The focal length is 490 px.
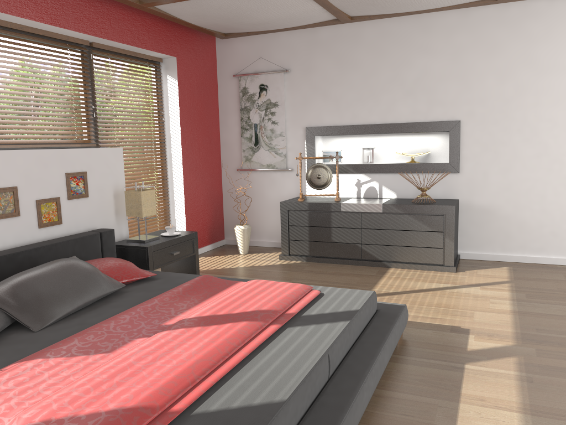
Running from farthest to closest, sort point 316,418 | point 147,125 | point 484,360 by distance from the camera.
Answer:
point 147,125 → point 484,360 → point 316,418

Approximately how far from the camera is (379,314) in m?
2.86

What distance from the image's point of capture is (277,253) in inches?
213

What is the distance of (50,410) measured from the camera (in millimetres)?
1571

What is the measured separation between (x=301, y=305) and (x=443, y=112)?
9.95 ft

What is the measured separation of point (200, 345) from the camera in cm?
205

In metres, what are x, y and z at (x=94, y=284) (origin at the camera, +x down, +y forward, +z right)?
(0.42, 2.83, -1.09)

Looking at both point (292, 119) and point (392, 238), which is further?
point (292, 119)

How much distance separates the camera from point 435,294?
3.80m

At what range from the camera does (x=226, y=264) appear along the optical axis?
4.96m

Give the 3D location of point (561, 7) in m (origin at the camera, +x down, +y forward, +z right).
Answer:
(-1.80, 4.31, 2.45)

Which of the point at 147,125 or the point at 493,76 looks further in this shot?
the point at 147,125

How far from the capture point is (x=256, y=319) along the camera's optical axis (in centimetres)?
235

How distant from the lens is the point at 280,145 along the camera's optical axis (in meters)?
5.53

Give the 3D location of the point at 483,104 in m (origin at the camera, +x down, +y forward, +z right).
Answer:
(-1.02, 4.67, 1.91)

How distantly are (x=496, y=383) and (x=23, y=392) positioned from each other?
207cm

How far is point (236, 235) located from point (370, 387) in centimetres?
340

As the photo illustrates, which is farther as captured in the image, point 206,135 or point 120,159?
point 206,135

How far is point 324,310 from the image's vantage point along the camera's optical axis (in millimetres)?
2587

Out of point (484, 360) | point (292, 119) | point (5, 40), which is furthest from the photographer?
point (292, 119)

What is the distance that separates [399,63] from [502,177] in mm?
1499

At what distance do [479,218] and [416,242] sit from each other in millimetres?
782

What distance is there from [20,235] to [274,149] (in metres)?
2.95
